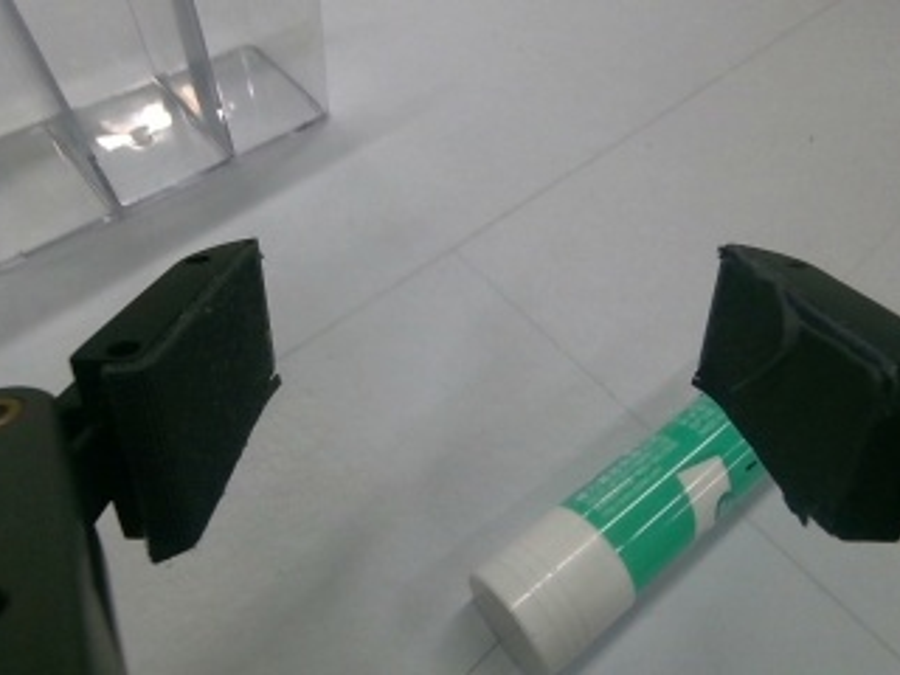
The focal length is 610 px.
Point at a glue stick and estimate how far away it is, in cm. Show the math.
Location: (617, 535)
Edge pixels: (583, 491), (654, 582)
Span in pixels = sqrt((654 - 583)^2 + (582 - 491)^2) = 115 px
Physical span ≈ 2.5 cm
Distance = focal length * physical span / span in pixels = 610 * 2.5 / 115 = 13.3 cm
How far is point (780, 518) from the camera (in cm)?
15.9
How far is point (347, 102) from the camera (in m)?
0.235
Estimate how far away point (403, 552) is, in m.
0.147
